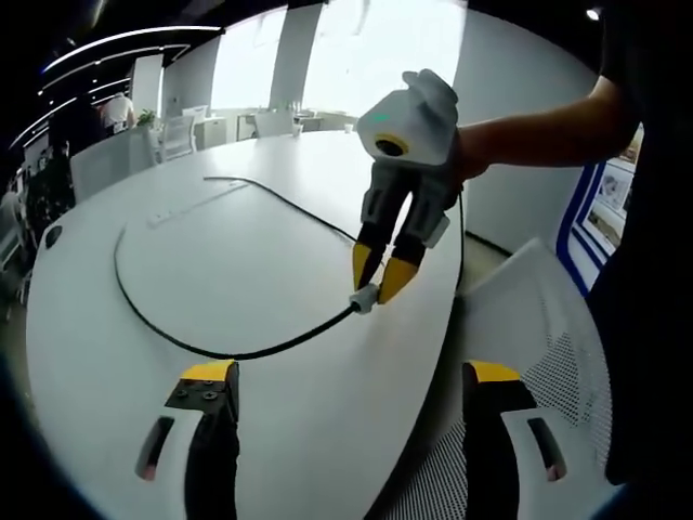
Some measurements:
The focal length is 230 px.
farther from camera (the point at column 322, row 277 vs the point at column 303, row 447): point at column 322, row 277
the point at column 292, row 108 depth from viewpoint (centimetres): 255.5
the point at column 284, row 281 camera range (centimetres): 31.6
the point at column 222, row 219 depth value (centimetres): 41.5
the point at column 298, row 90 camera depth (centimetres): 253.0
